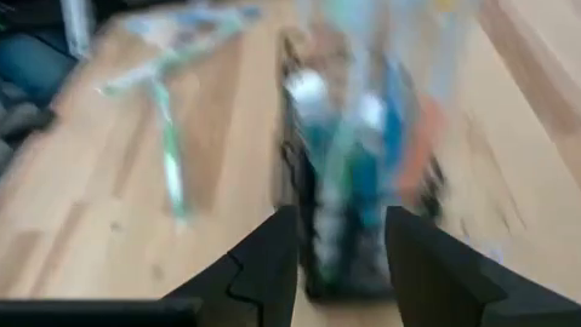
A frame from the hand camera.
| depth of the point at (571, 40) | 354mm |
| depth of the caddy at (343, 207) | 193mm |
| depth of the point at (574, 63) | 334mm |
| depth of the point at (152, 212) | 324mm |
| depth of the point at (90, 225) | 329mm |
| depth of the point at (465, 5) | 133mm |
